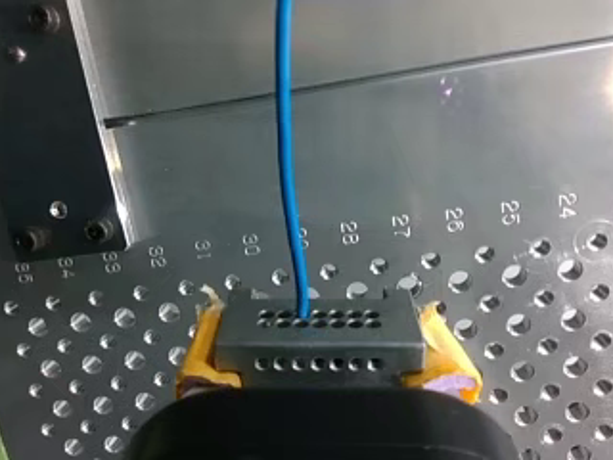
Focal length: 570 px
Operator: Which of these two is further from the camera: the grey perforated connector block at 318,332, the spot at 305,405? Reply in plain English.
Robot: The farther one is the grey perforated connector block at 318,332.
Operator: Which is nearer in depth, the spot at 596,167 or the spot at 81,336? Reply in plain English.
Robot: The spot at 596,167 is closer to the camera.
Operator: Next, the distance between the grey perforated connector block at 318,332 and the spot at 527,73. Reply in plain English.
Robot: Just about 5.4 inches.
